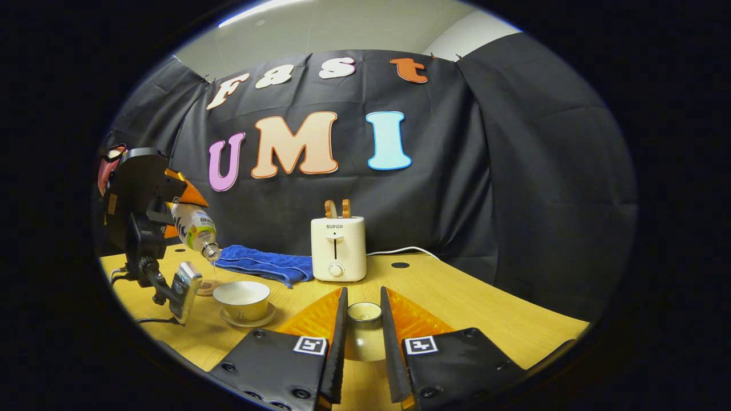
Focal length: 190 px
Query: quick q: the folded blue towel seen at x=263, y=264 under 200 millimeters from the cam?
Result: No.
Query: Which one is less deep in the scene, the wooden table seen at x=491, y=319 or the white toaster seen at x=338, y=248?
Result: wooden table
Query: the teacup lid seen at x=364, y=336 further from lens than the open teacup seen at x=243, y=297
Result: No.
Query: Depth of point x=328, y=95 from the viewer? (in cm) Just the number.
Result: 75.6
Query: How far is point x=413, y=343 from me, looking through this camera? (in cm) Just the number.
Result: 5.6
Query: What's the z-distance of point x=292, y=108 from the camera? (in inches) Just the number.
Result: 29.3
